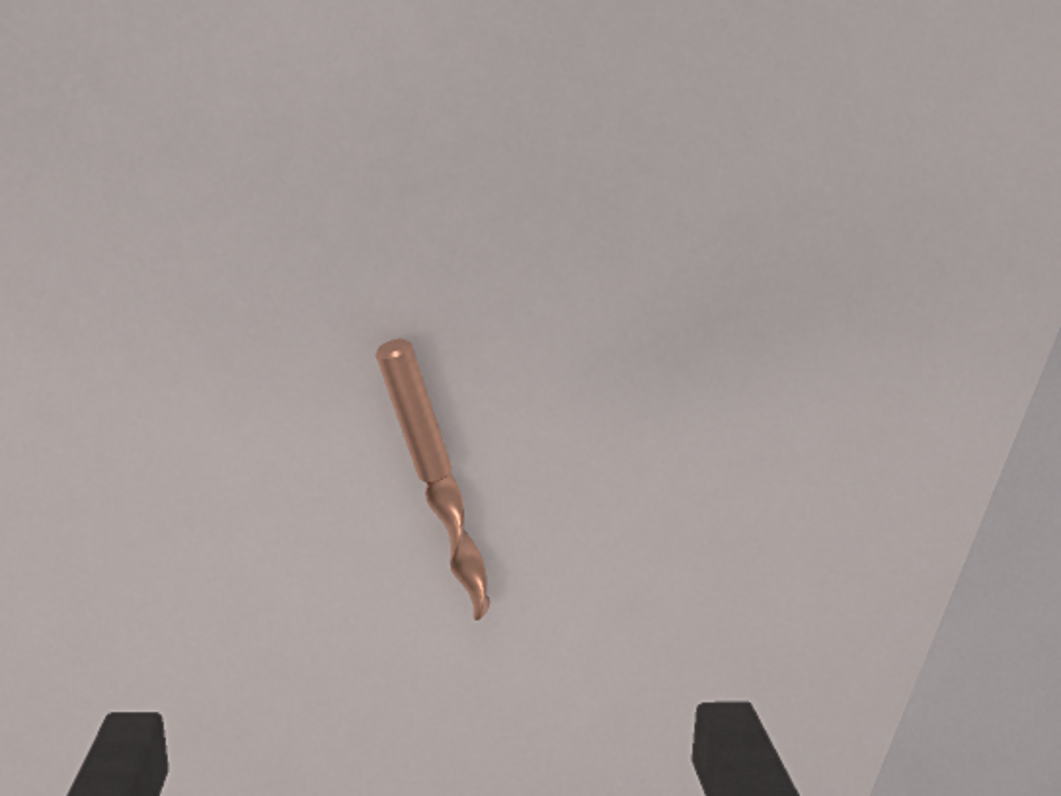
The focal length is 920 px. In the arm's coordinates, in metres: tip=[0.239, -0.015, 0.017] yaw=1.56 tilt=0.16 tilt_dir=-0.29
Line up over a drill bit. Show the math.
Drill bit: at (432, 463)
Where the gripper would land: (444, 401)
Gap right in the image ≈ -0.003 m
Gap up in the image ≈ -0.014 m
Image right, in the arm's axes = (cos(yaw), sin(yaw)) = (cos(1.56), sin(1.56)) = (0.011, 1.000)
Image up, in the arm's axes = (-sin(yaw), cos(yaw)) = (-1.000, 0.011)
Move = gap right × image right + gap up × image up = -0.003 × (0.011, 1.000) + (-0.014) × (-1.000, 0.011) = (0.014, -0.003) m
New position = tip + move = (0.239, -0.015) + (0.014, -0.003) = (0.253, -0.018) m
Distance to move = √(0.014² + (-0.003)²) = 0.014 m
Already lined up (within 0.02 m)? 0.014 < 0.02, so yes
